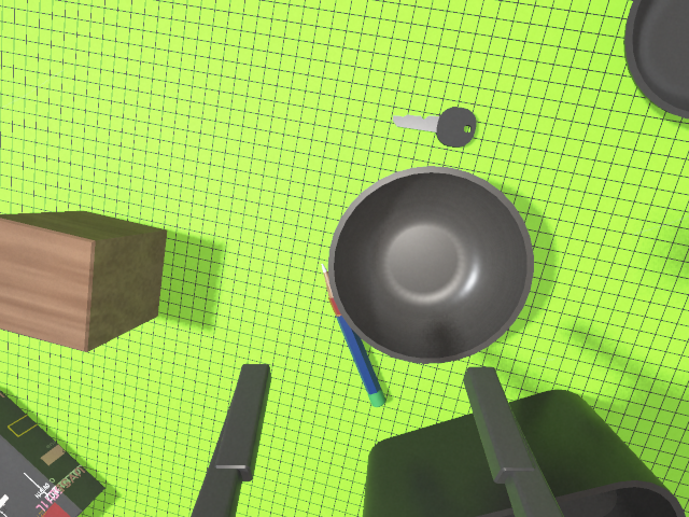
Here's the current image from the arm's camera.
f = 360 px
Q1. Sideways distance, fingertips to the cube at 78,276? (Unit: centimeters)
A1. Left: 13.5 cm.

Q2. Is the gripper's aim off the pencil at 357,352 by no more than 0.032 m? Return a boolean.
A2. False

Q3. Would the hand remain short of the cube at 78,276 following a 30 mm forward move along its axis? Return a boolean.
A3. True

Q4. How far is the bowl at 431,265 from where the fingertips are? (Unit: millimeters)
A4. About 101 mm.

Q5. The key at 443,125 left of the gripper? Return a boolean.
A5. False

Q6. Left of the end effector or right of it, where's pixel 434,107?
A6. Right.

